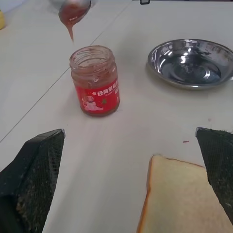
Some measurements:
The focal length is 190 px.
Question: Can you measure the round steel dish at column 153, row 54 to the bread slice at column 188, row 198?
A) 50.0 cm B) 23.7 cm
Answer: B) 23.7 cm

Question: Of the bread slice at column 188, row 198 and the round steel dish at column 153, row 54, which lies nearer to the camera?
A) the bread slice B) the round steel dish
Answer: A) the bread slice

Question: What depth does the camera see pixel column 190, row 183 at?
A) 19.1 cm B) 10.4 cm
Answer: A) 19.1 cm

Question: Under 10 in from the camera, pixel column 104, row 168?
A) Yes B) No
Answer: A) Yes

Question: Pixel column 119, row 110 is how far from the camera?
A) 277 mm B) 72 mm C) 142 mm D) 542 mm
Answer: A) 277 mm

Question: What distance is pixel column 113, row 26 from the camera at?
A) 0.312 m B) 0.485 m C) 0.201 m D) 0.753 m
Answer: B) 0.485 m

